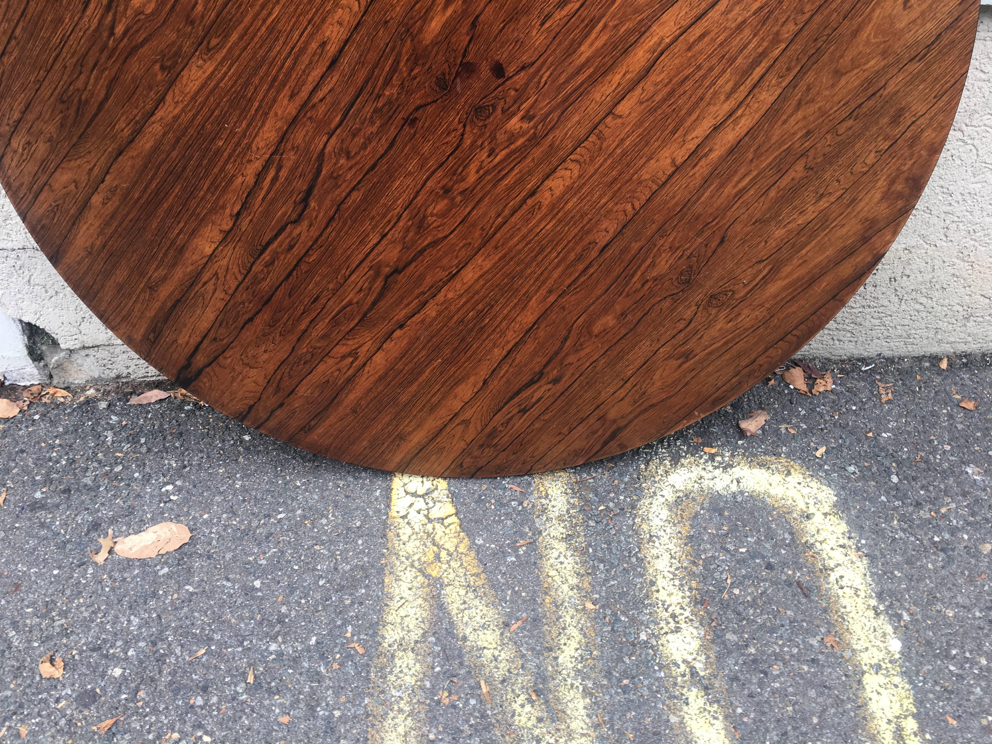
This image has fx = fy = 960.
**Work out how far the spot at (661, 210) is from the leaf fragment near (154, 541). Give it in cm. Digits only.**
65.9

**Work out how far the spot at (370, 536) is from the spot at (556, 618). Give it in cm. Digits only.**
23.0

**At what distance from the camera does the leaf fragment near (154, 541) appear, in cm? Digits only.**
107.2

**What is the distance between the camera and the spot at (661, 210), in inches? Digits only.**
37.1

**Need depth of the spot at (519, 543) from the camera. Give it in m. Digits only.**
1.077

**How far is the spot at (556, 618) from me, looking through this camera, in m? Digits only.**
1.008

